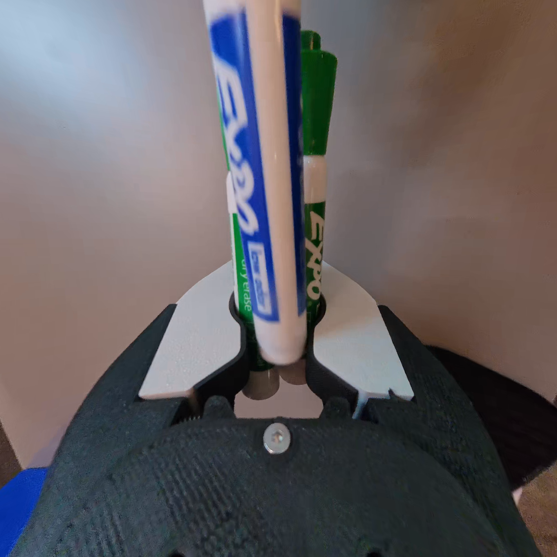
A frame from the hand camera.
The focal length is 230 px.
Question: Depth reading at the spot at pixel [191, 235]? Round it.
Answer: 19 cm.

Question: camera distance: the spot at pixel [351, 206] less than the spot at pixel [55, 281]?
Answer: Yes.

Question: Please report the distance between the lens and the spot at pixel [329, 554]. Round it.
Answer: 4 cm.

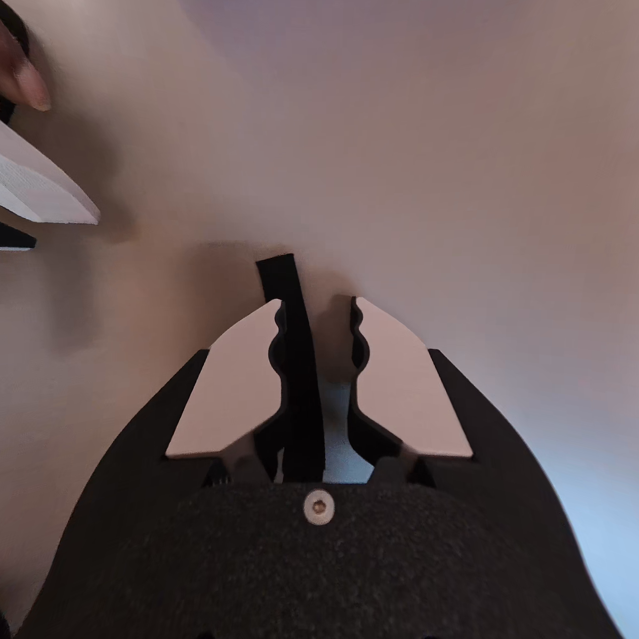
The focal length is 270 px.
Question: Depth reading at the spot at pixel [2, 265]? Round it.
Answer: 19 cm.

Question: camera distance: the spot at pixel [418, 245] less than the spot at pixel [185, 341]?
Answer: Yes.

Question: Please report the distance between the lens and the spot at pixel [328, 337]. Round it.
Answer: 15 cm.

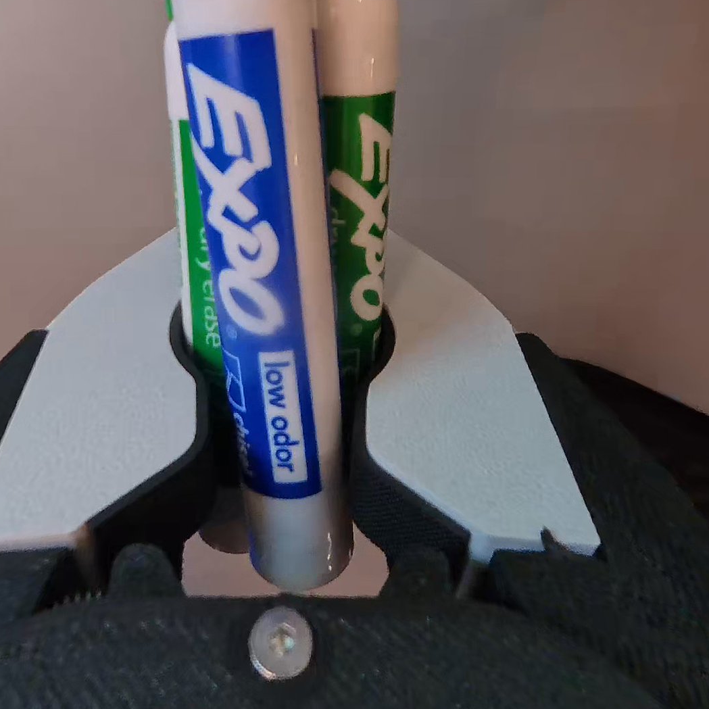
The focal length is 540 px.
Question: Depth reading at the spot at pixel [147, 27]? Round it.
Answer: 17 cm.

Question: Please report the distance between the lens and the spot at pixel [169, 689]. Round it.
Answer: 5 cm.

